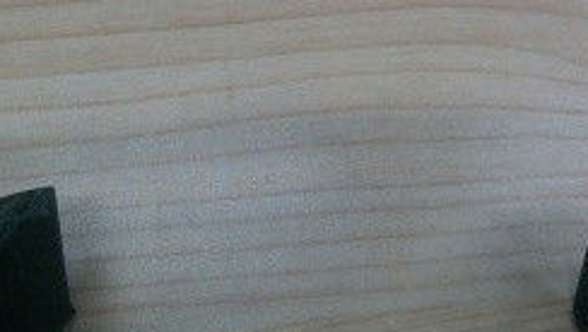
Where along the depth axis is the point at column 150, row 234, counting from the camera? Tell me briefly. Depth: 0.101m.
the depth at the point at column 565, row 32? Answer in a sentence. It's roughly 0.129m from the lens.
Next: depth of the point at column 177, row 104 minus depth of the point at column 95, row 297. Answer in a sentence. The gap is 0.020m.
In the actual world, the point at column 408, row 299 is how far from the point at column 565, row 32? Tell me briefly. About 0.078m, straight-line.
